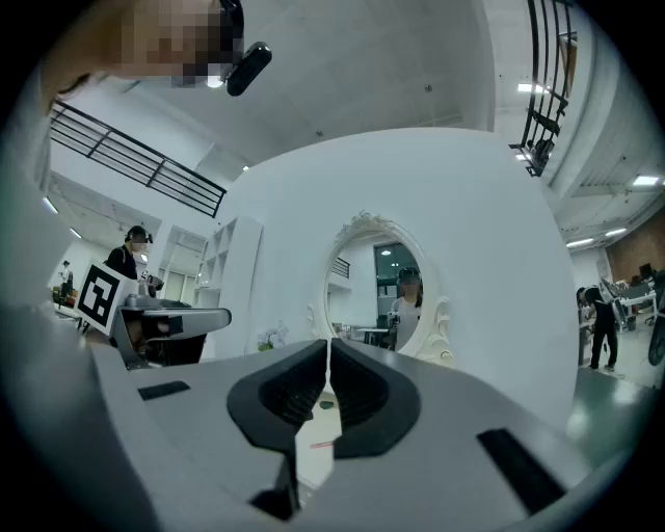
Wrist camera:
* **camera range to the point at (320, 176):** 1092 mm
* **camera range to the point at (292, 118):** 3165 mm
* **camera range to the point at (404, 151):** 760 mm
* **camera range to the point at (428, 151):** 677 mm
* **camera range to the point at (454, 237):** 518 mm
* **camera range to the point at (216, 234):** 1444 mm
